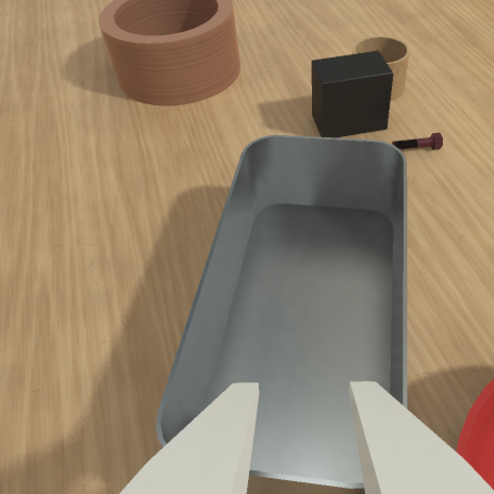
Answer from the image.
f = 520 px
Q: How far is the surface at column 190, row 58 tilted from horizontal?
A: Around 90 degrees.
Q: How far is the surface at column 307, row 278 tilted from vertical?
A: Around 90 degrees.
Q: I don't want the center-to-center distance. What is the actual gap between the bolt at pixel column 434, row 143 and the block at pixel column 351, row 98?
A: Around 2.0 centimetres.
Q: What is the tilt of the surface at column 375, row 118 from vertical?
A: Around 0 degrees.
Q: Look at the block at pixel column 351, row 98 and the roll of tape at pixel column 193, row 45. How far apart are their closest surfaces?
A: Around 7.6 centimetres.
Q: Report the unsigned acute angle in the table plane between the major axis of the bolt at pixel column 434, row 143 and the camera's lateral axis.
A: Around 3 degrees.
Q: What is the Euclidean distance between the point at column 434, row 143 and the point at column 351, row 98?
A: Around 6.0 centimetres.
